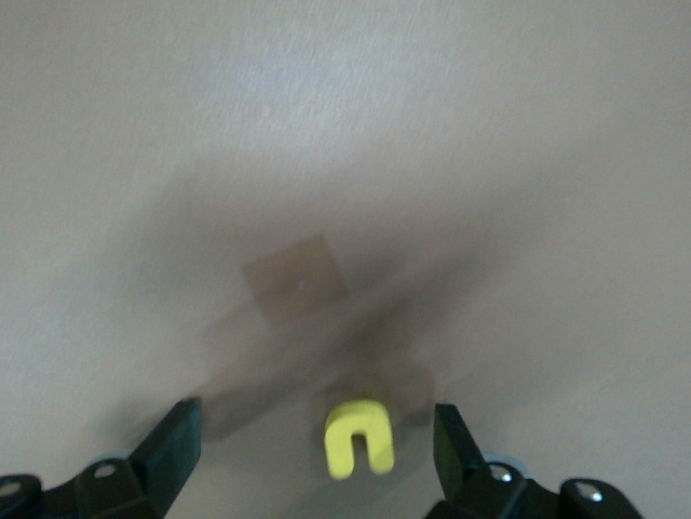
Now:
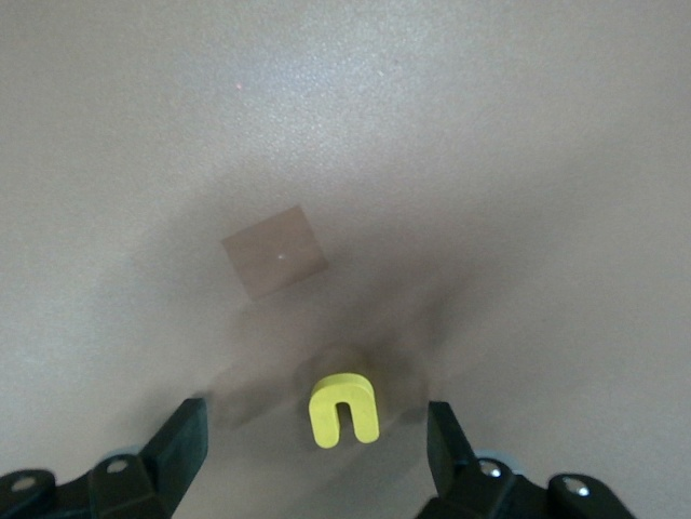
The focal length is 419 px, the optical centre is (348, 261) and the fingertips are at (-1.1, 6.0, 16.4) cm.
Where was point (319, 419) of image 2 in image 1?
[334, 450]
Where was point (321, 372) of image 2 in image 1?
[336, 398]
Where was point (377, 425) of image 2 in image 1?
[392, 455]
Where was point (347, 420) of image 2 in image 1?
[361, 449]
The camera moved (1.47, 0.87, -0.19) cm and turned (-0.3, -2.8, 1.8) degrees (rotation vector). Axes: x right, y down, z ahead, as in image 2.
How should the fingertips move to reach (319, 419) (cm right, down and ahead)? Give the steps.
Match in image 1: (334, 450)
Lens distortion: small
Corrected for the turn = (334, 450) rotated by (0.3, 2.8, -1.8) degrees = (360, 447)
Parallax in x = 360 - 319 = 41 px
Pixels from centre = 360 - 348 = 12 px
Depth = (focal length × move right - pixels from centre × move ahead) / parallax = (419 × 1.47 - 12 × (-0.19)) / 41 = (615.93 - (-2.28)) / 41 = 618.21 / 41 = 15.1 cm
Right of the camera = (x - centre x) × depth / focal length = (319 - 348) × 15.1 / 419 = -1.0 cm
Down from the camera = (y - centre y) × depth / focal length = (419 - 261) × 15.1 / 419 = 5.7 cm
From the fingertips = (right, down, depth) - fingertips = (-1.0, 5.7, 15.1) - (-1.1, 6.0, 16.4) = (0.1, -0.3, -1.3) cm
Would closing now pinch that exact spot? yes
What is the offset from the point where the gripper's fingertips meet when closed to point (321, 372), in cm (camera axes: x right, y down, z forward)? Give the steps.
Match in image 1: (336, 398)
Lens distortion: small
Corrected for the turn = (336, 398) rotated by (0.3, 2.8, -1.8) degrees = (361, 396)
Parallax in x = 361 - 321 = 40 px
Pixels from centre = 361 - 348 = 13 px
Depth = (focal length × move right - pixels from centre × move ahead) / parallax = (419 × 1.47 - 13 × (-0.19)) / 40 = (615.93 - (-2.47)) / 40 = 618.4 / 40 = 15.5 cm
Right of the camera = (x - centre x) × depth / focal length = (321 - 348) × 15.5 / 419 = -1.0 cm
Down from the camera = (y - centre y) × depth / focal length = (372 - 261) × 15.5 / 419 = 4.1 cm
From the fingertips = (right, down, depth) - fingertips = (-1.0, 4.1, 15.5) - (-1.1, 6.0, 16.4) = (0.1, -1.9, -0.9) cm
Would closing now pinch that exact spot? no
